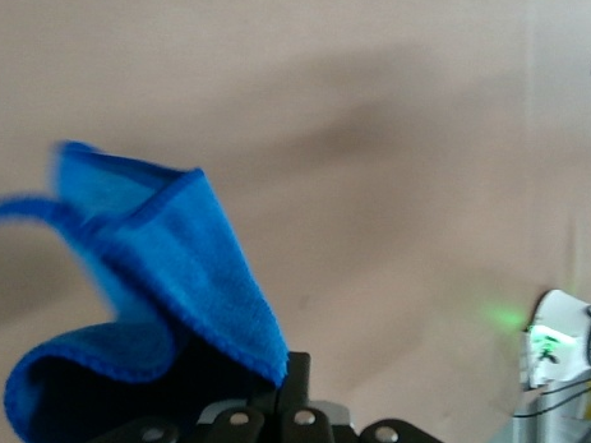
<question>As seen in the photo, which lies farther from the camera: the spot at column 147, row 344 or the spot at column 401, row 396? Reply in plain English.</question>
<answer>The spot at column 401, row 396 lies farther out.</answer>
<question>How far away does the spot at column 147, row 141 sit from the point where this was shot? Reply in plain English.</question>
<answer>19.6 inches.</answer>
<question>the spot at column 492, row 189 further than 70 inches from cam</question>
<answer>no</answer>
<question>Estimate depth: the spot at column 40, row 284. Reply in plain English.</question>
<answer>Roughly 18.2 inches from the viewpoint.</answer>
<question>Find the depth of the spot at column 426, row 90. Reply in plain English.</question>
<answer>29.2 inches or so.</answer>
